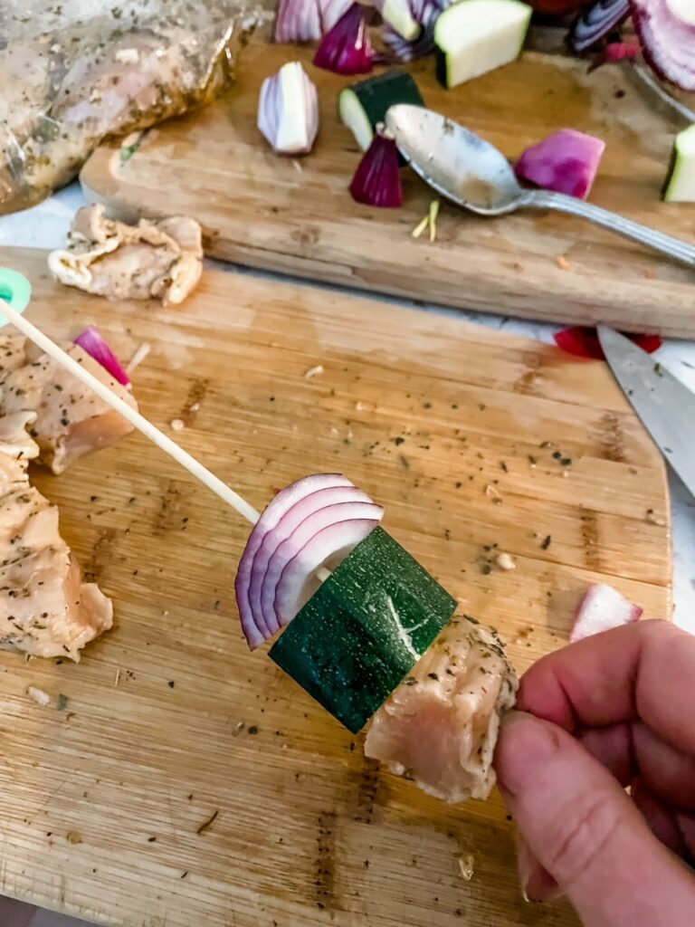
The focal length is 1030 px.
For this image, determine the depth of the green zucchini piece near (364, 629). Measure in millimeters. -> Roughly 204 mm from the viewpoint.
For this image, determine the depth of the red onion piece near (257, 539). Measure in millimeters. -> Roughly 220 mm from the viewpoint.
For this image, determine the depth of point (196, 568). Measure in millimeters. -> Roughly 272 mm from the viewpoint.
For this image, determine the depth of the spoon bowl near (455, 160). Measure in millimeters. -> Roughly 340 mm from the viewpoint.
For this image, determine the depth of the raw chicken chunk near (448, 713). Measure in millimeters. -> Roughly 206 mm from the viewpoint.
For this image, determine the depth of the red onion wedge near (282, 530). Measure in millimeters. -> Roughly 219 mm from the viewpoint.
